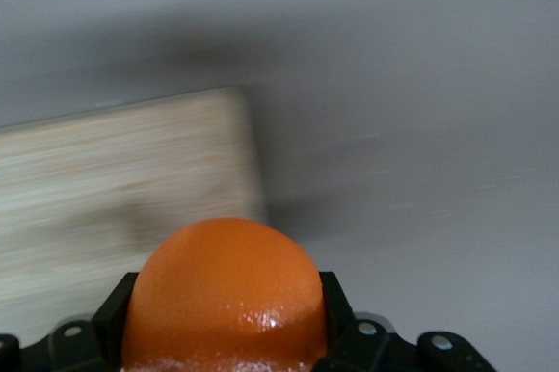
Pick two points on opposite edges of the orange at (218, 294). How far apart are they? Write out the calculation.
Real span ≈ 6.5 cm
Edges: (131, 294), (322, 294)
Apparent span = 322 − 131 = 191 px
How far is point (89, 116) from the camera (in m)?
0.170
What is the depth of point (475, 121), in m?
0.213
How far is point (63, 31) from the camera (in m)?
0.164
